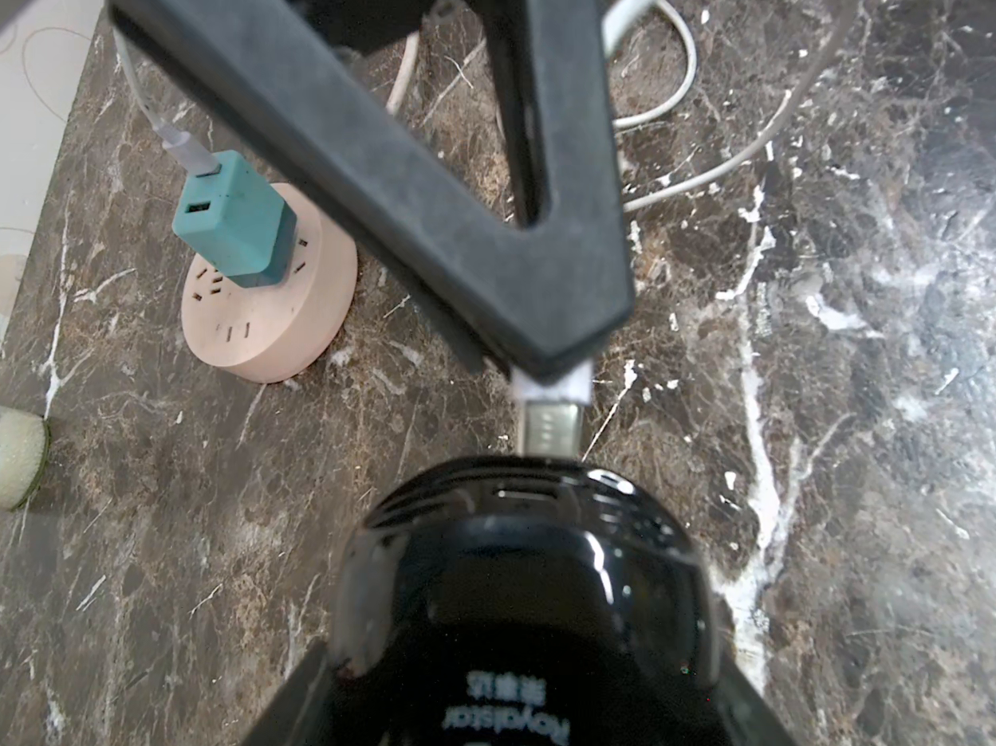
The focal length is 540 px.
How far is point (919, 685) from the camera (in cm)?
15.4
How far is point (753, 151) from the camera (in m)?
0.221
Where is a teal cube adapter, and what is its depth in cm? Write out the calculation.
Position in the image: (236, 221)
Endpoints: (204, 259), (274, 189)
Size in pixels = sqrt((274 - 204)^2 + (259 - 189)^2) = 99 px
Real size ≈ 4.4 cm
Distance = focal length * real size / size in pixels = 540 * 4.4 / 99 = 24.0 cm
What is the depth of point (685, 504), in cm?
19.3
